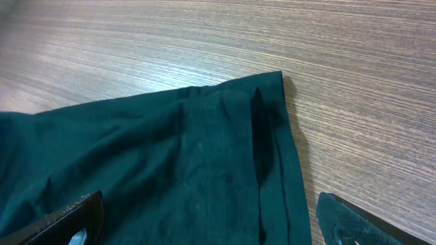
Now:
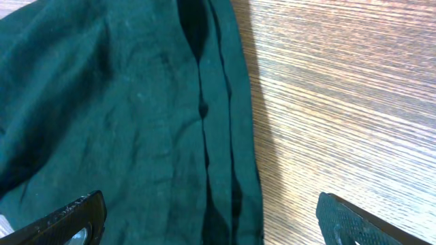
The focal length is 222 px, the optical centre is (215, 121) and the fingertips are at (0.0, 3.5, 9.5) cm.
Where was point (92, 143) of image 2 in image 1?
out of view
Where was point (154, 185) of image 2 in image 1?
out of view
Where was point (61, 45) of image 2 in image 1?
[134, 151]
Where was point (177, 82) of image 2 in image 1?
[237, 203]
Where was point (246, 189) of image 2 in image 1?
out of view
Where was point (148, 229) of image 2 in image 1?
out of view
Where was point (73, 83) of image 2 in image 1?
[139, 188]
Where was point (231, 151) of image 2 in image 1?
out of view
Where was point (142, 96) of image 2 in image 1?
[200, 209]
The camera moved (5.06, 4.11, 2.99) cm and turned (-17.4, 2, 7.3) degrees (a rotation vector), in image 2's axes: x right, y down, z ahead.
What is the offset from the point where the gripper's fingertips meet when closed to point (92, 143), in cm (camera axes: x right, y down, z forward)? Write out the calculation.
Same point in image 1: out of view, so can't triangulate
Depth ≈ 20.2 cm
Right of the camera = (x - centre x) · depth / focal length = (92 - 215) · 20.2 / 222 = -11.2 cm
Down from the camera = (y - centre y) · depth / focal length = (143 - 121) · 20.2 / 222 = 2.0 cm
From the fingertips = (right, down, depth) - fingertips = (-11.2, 2.0, 20.2) - (0.0, 3.5, 9.5) = (-11.2, -1.5, 10.7) cm
Between the fingers? no
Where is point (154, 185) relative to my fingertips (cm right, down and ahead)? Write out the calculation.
Same point in image 1: out of view, so can't triangulate
Depth ≈ 17.9 cm
Right of the camera = (x - centre x) · depth / focal length = (154 - 215) · 17.9 / 222 = -4.9 cm
Down from the camera = (y - centre y) · depth / focal length = (185 - 121) · 17.9 / 222 = 5.2 cm
From the fingertips = (right, down, depth) - fingertips = (-4.9, 5.2, 17.9) - (0.0, 3.5, 9.5) = (-4.9, 1.7, 8.4) cm
Between the fingers? no
